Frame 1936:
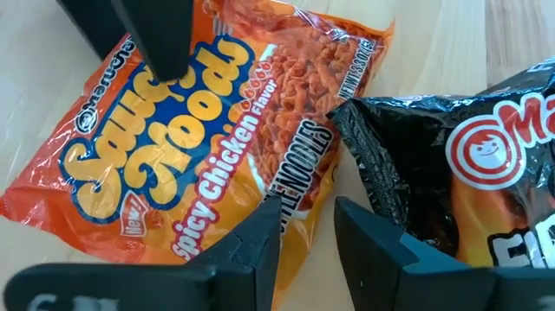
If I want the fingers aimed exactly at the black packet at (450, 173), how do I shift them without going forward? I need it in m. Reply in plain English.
Centering the claw on the black packet at (450, 173) means moving it 0.047m right and 0.019m up.
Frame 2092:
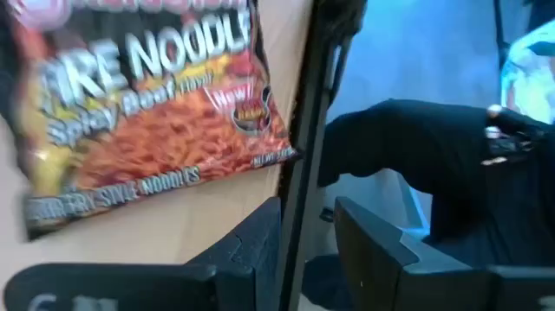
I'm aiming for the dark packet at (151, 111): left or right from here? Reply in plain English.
The dark packet at (151, 111) lies to the gripper's left.
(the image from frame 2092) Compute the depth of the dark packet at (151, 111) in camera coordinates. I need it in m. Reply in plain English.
Measured from the camera, the dark packet at (151, 111) is 0.134m away.
